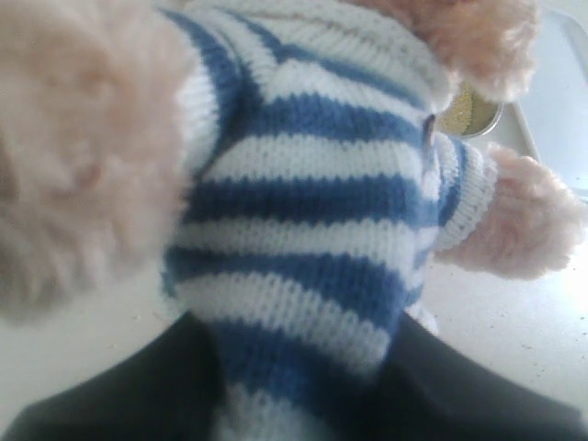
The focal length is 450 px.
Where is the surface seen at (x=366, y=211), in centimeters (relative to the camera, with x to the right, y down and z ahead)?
(1.3, 0.2, 7.7)

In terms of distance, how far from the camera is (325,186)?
77 millimetres

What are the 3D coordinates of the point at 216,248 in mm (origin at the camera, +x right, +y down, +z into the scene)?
(-13, 9, 80)

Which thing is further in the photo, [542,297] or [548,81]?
[548,81]

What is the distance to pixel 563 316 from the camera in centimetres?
36.0

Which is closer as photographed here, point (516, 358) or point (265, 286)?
point (265, 286)

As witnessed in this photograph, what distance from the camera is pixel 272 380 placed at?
0.241 ft

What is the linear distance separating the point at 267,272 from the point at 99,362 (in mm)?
178

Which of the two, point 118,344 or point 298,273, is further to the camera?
point 118,344

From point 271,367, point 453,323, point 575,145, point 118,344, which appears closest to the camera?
point 271,367

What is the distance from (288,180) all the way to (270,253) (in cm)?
1.3

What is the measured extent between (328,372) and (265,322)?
1.4 centimetres

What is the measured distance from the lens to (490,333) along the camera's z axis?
0.322 metres

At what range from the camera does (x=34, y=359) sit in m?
0.205

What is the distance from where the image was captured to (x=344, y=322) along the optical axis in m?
0.075

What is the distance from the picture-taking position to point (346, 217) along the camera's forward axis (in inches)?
3.03

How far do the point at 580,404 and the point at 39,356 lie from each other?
35.3cm

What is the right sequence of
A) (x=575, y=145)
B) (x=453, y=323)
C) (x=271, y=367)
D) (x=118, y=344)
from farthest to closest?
1. (x=575, y=145)
2. (x=453, y=323)
3. (x=118, y=344)
4. (x=271, y=367)

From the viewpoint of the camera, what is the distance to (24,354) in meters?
0.204

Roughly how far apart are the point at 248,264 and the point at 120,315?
0.176m

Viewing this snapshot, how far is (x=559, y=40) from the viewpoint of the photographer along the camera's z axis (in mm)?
566

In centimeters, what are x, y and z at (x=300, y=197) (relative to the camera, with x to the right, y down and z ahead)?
(0.1, 0.0, 7.6)

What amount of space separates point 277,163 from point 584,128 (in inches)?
21.08
